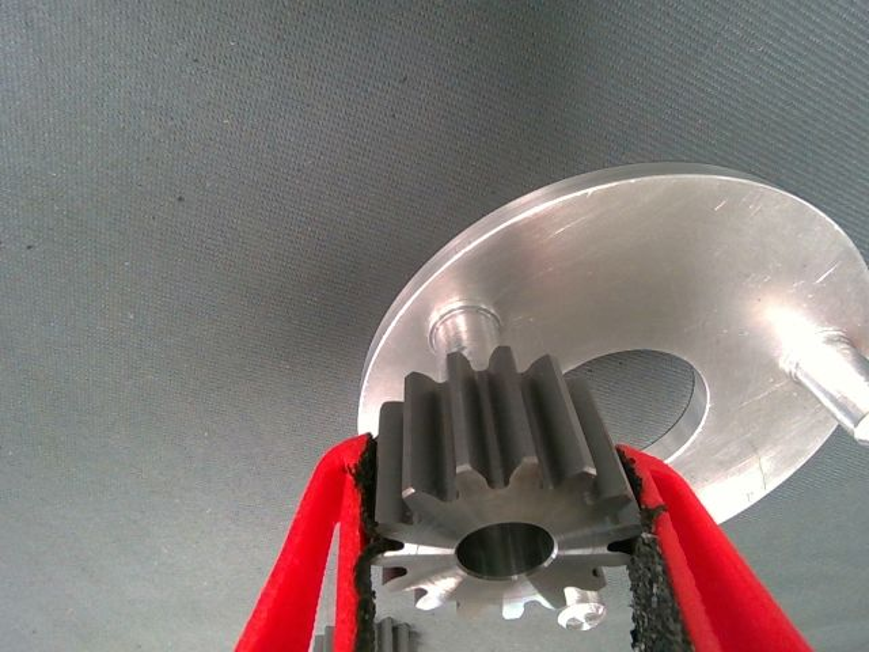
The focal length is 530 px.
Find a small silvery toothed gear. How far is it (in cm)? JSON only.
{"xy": [505, 508], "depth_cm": 7.4}
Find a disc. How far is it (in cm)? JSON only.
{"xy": [698, 264], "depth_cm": 11.4}
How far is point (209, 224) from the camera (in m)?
0.11
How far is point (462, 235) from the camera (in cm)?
11.2
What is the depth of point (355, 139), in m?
0.10
